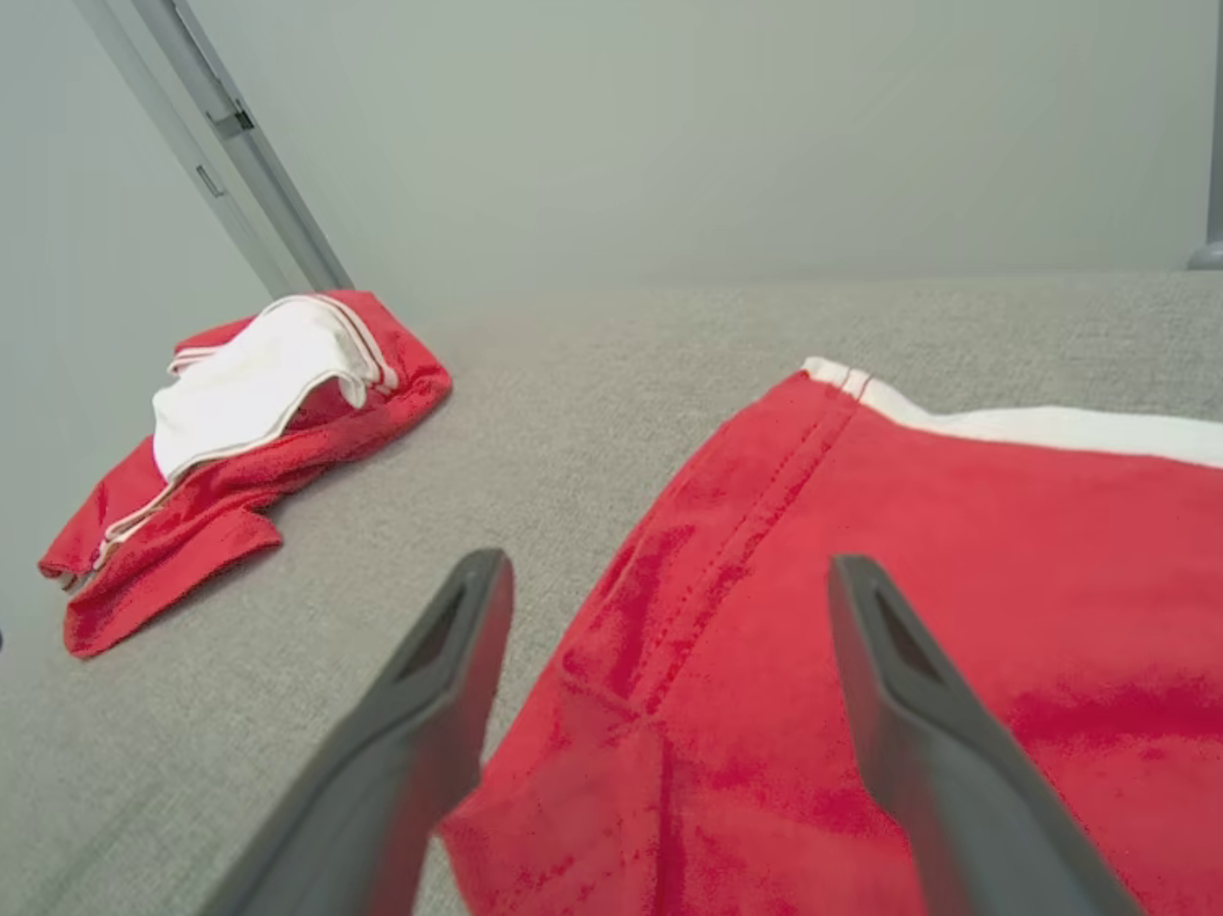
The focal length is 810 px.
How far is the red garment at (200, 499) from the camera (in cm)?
36.3
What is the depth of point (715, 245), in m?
0.74
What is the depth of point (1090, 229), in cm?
55.4
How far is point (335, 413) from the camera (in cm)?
37.5
